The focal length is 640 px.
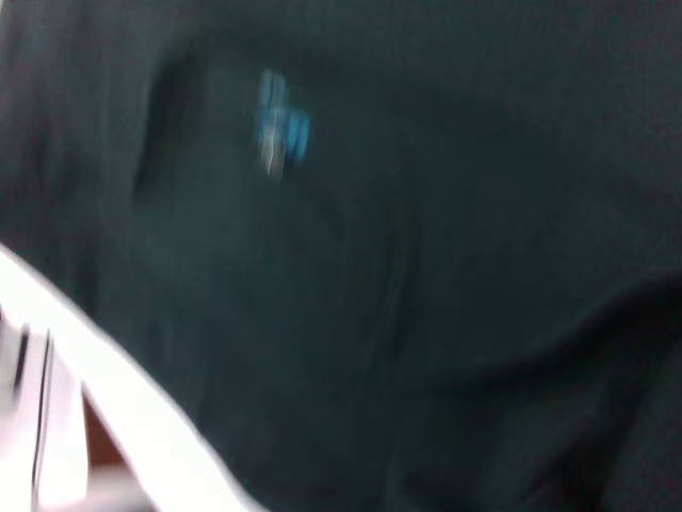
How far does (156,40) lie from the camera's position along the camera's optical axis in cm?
40.3

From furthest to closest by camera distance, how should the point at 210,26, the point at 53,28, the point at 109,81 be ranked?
the point at 53,28
the point at 109,81
the point at 210,26

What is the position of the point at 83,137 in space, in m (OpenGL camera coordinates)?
(-0.178, 0.082, -0.440)

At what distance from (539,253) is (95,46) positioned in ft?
1.161

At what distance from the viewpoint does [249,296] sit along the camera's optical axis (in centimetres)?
32.4

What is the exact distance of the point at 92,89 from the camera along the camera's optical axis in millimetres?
441

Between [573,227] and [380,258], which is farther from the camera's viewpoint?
[380,258]

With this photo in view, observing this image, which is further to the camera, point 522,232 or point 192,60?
point 192,60

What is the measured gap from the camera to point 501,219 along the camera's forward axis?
253 mm

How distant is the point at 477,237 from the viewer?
0.258 metres

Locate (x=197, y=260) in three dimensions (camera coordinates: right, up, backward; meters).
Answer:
(-0.081, -0.002, -0.349)

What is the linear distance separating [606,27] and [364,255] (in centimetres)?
13.0

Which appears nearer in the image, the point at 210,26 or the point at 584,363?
the point at 584,363

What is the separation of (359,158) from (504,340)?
107 millimetres

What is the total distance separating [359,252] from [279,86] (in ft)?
0.347

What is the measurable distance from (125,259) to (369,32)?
0.196 m

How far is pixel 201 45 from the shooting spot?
376 millimetres

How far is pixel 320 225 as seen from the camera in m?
0.306

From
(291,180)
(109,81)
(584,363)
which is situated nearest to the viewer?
(584,363)

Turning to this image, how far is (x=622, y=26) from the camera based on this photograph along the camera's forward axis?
0.774 feet

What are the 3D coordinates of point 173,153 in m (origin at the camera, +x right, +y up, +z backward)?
(-0.102, 0.061, -0.377)

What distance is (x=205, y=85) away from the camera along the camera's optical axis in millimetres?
369

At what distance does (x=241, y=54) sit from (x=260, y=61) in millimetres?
16
